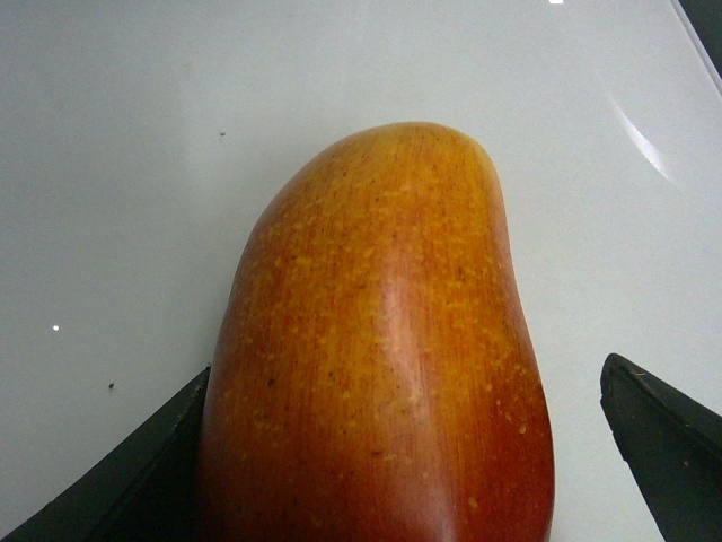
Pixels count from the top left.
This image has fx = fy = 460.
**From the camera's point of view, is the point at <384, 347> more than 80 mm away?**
No.

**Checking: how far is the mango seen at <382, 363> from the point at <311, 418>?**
Roughly 12 mm.

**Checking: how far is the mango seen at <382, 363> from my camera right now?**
Roughly 62 mm.

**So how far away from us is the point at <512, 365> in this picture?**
Roughly 71 mm.

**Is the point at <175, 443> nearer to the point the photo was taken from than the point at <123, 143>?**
Yes.

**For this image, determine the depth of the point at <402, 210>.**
Roughly 71 mm.

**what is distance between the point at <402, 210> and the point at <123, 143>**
Roughly 92 mm.

